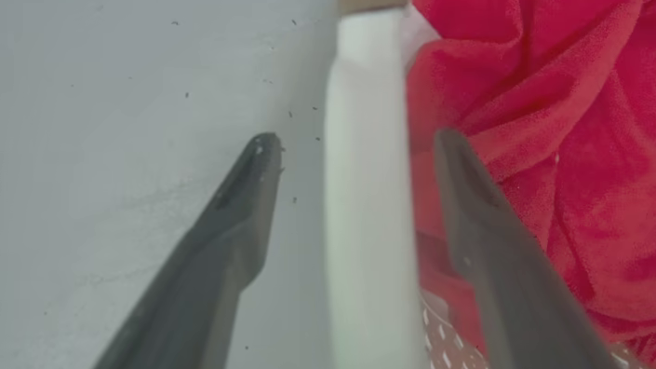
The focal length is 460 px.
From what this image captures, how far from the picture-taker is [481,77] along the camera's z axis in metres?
0.166

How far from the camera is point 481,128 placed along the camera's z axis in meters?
0.158

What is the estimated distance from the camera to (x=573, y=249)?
0.171m

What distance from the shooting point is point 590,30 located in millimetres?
145

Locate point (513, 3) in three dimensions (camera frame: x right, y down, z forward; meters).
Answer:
(0.069, -0.067, 0.156)

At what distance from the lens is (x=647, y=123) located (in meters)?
0.154

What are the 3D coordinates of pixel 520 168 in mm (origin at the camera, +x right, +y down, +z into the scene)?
(69, -6, 159)

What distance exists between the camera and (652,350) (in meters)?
0.196

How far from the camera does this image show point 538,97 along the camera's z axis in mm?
151

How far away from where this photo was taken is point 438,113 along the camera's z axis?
0.167 metres

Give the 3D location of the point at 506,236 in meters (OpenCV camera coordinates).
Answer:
(0.030, 0.009, 0.077)

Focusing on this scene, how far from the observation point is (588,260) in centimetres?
17.1
